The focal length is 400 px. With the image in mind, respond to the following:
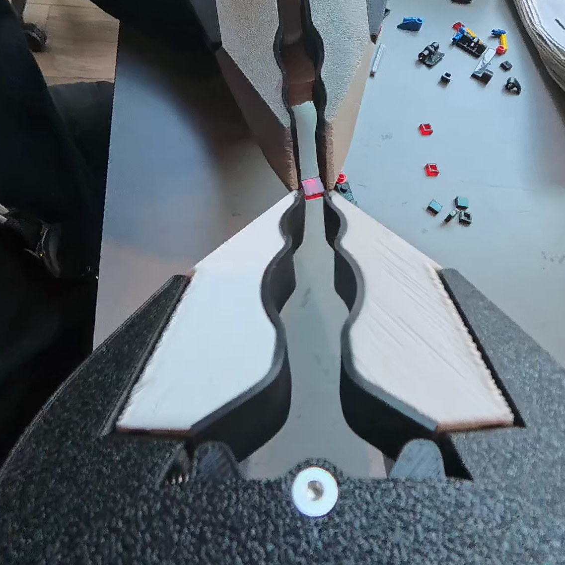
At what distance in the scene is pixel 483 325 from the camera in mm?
80

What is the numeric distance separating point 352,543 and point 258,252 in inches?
2.62

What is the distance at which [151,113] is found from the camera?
257 millimetres

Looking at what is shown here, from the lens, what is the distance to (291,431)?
0.645ft

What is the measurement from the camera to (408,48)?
12.45 inches

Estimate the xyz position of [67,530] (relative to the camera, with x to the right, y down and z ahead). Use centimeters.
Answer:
(-2.7, 3.1, 5.8)

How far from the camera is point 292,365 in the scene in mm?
208

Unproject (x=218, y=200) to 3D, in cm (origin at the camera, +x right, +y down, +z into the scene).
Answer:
(-3.7, -5.1, 23.9)

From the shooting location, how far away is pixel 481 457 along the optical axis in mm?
60

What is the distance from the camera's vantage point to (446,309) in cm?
8.4

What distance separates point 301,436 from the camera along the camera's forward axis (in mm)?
196

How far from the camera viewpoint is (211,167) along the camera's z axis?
247 mm

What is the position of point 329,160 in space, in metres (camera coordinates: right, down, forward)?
(0.019, -0.047, 0.146)
